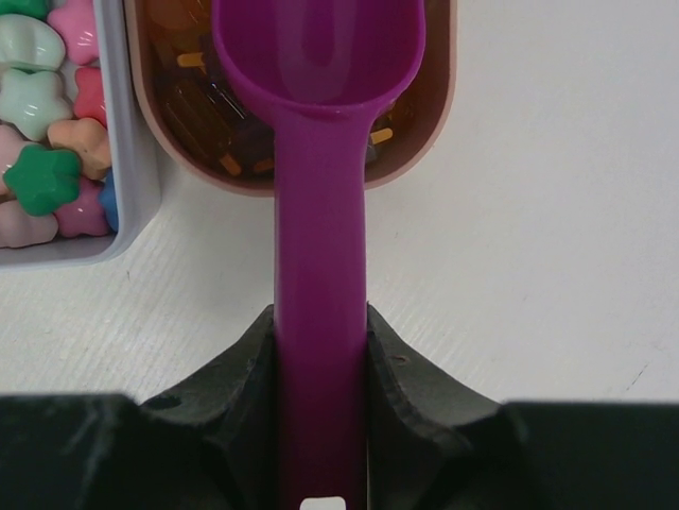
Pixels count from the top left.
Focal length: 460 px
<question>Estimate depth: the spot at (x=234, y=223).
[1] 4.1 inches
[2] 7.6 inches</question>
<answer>2</answer>
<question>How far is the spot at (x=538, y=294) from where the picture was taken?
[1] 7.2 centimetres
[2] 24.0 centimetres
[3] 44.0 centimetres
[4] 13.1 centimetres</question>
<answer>2</answer>
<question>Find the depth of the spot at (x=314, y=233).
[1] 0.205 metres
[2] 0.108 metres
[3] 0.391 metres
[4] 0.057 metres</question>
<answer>2</answer>
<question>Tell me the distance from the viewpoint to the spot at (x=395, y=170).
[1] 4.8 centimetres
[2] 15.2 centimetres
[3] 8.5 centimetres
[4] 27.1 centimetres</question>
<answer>2</answer>
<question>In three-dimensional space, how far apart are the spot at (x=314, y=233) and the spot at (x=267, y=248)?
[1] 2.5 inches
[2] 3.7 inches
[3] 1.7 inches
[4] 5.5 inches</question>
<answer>2</answer>
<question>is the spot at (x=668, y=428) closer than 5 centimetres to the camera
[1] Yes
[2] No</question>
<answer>1</answer>
